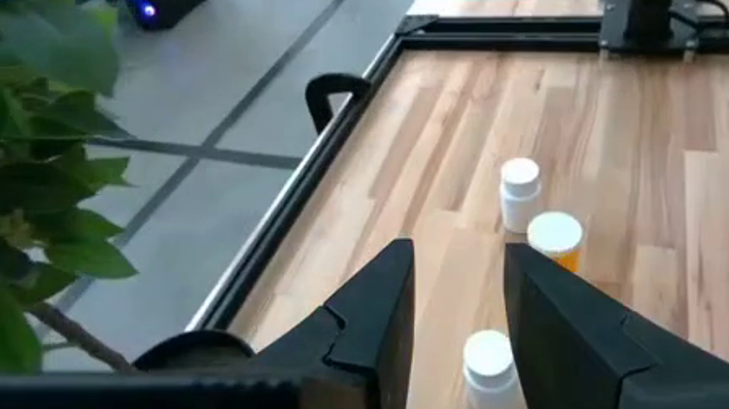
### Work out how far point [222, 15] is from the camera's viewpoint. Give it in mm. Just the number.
3490

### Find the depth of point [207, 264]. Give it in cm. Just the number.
186.8

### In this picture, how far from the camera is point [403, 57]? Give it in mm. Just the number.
825

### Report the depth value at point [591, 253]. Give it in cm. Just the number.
48.6

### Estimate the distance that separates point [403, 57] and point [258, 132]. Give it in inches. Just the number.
65.4

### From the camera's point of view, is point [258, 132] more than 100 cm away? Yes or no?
yes

